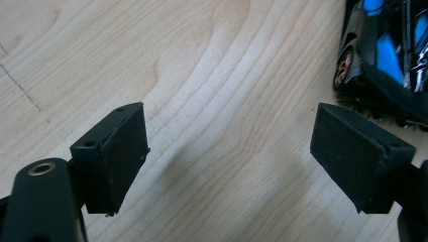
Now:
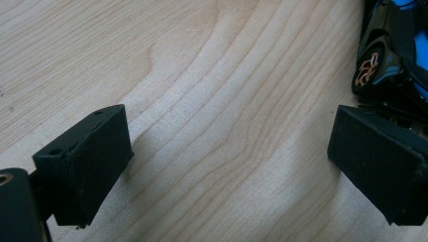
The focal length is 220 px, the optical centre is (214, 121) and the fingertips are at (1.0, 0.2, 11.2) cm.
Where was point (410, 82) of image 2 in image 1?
[371, 81]
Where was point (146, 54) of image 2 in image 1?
[153, 68]
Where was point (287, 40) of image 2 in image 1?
[274, 47]
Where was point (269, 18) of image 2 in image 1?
[258, 27]
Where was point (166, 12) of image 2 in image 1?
[167, 29]
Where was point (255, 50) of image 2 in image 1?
[247, 58]
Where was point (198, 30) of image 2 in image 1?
[196, 43]
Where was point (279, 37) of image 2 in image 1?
[267, 44]
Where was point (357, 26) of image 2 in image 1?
[339, 28]
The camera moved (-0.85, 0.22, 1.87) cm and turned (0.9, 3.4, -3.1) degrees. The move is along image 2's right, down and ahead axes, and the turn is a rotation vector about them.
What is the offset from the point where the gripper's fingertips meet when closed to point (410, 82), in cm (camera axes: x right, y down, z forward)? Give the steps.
In image 1: (371, 81)
Lens distortion: small
Corrected for the turn = (371, 81) rotated by (-0.9, -3.4, 3.1) degrees = (353, 94)
Shift in x = 353 - 410 = -57 px
Pixels from centre = 353 - 214 = 139 px
Depth = (focal length * move right - pixels from centre * move ahead) / shift = (220 * (-0.85) - 139 * 1.87) / (-57) = (-187 - 259.93) / (-57) = -446.93 / (-57) = 7.8 cm
Right of the camera = (x - centre x) * depth / focal length = (410 - 214) * 7.8 / 220 = 6.9 cm
Down from the camera = (y - centre y) * depth / focal length = (82 - 121) * 7.8 / 220 = -1.4 cm
From the fingertips = (right, down, depth) - fingertips = (6.9, -1.4, 7.8) - (1.0, 0.2, 11.2) = (5.9, -1.6, -3.4) cm
Is that point where the fingertips would close? no
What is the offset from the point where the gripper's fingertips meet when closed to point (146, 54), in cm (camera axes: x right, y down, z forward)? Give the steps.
In image 1: (153, 68)
Lens distortion: small
Corrected for the turn = (153, 68) rotated by (-0.9, -3.4, 3.1) degrees = (142, 67)
Shift in y = 67 - 54 = 13 px
Pixels from centre = 67 - 121 = -54 px
Depth = (focal length * move down - pixels from centre * move ahead) / shift = (220 * 0.22 - (-54) * 1.87) / 13 = (48.4 - (-100.98)) / 13 = 149.38 / 13 = 11.5 cm
Right of the camera = (x - centre x) * depth / focal length = (146 - 214) * 11.5 / 220 = -3.6 cm
Down from the camera = (y - centre y) * depth / focal length = (54 - 121) * 11.5 / 220 = -3.5 cm
From the fingertips = (right, down, depth) - fingertips = (-3.6, -3.5, 11.5) - (1.0, 0.2, 11.2) = (-4.6, -3.7, 0.3) cm
Is that point where the fingertips would close? no
